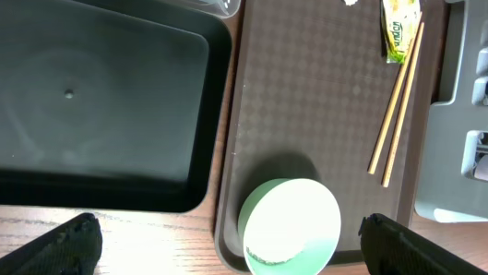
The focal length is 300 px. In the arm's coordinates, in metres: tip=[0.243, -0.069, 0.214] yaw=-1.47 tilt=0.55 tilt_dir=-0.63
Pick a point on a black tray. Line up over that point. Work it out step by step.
Black tray: pixel (81, 66)
Going straight down, the gripper lands at: (145, 145)
Error right in the image ≈ -0.056 m
Error up in the image ≈ 0.075 m
Image right, in the arm's axes = (cos(yaw), sin(yaw)) = (cos(-1.47), sin(-1.47)) = (0.101, -0.995)
Image up, in the arm's axes = (-sin(yaw), cos(yaw)) = (0.995, 0.101)
Move = error right × image right + error up × image up = -0.056 × (0.101, -0.995) + 0.075 × (0.995, 0.101) = (0.069, 0.063) m
New position = tip + move = (0.243, -0.069) + (0.069, 0.063) = (0.312, -0.006) m
Length of the move = √(0.069² + 0.063²) = 0.093 m
Lined up before the move (within 0.02 m)? 0.093 ≥ 0.02, so no
